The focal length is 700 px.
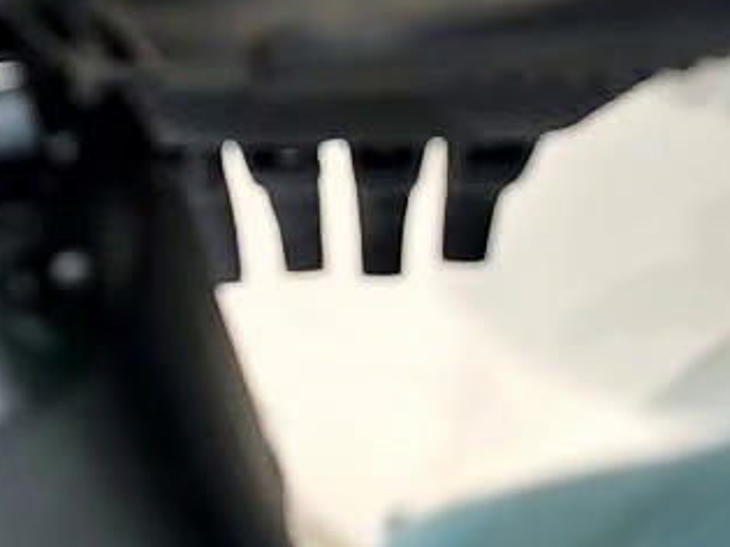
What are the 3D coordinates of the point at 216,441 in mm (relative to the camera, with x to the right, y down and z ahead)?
(-16, 19, 78)

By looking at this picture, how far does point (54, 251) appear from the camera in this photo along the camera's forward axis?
6.1cm

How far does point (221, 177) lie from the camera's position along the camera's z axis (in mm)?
121

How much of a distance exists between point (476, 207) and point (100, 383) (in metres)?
0.094

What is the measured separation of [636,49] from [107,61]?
0.047 metres

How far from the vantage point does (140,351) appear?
65mm

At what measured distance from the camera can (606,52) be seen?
0.214 feet

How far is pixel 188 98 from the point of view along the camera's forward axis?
0.217ft

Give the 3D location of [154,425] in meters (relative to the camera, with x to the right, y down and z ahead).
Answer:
(-0.021, 0.015, 0.068)

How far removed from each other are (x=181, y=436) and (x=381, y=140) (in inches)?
1.57

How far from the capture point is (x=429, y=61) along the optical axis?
61 mm

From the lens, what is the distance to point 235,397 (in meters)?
0.083

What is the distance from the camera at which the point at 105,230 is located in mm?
63

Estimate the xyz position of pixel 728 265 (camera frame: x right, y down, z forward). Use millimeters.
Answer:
(179, -4, 341)

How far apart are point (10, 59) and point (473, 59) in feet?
0.127

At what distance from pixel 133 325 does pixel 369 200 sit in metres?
0.080

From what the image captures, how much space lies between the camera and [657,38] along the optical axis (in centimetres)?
6.4
